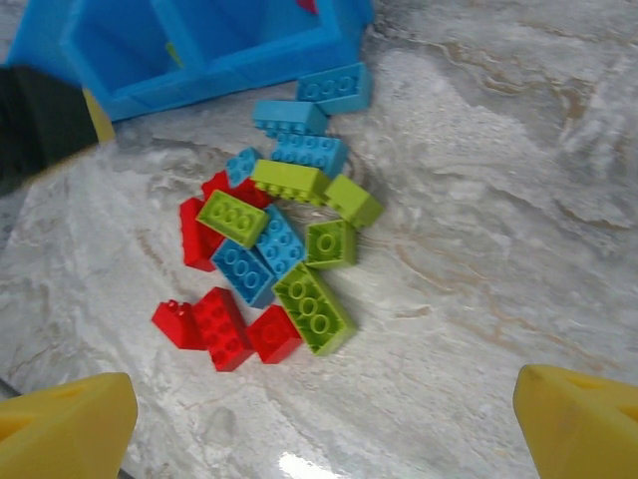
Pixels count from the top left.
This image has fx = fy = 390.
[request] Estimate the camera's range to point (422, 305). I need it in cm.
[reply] It's about 26.2 cm away.
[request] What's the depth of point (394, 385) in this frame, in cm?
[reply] Estimated at 25.6 cm.
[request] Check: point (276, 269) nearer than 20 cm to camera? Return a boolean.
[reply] False
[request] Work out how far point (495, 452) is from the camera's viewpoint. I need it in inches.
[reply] Roughly 8.6 in from the viewpoint.
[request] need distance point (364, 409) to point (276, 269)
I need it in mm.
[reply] Straight line: 119 mm.
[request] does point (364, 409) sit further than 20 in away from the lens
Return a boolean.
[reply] False
